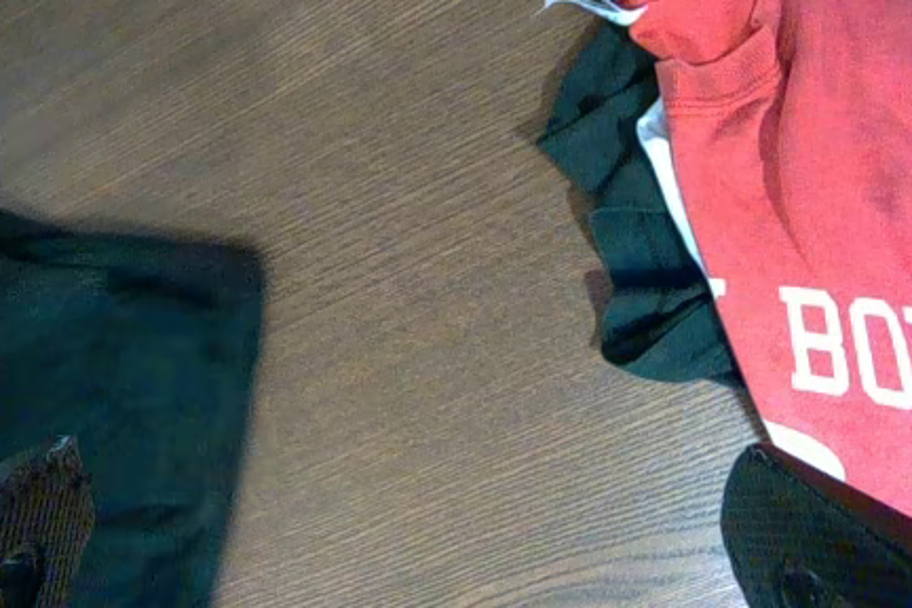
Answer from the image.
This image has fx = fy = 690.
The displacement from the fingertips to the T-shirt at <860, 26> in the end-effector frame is 179 millimeters to the right, 32 millimeters up and 207 millimeters forward.
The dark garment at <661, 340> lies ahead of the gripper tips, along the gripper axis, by 170 millimeters.
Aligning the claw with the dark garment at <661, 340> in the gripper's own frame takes 106 millimeters to the right and 91 millimeters down.
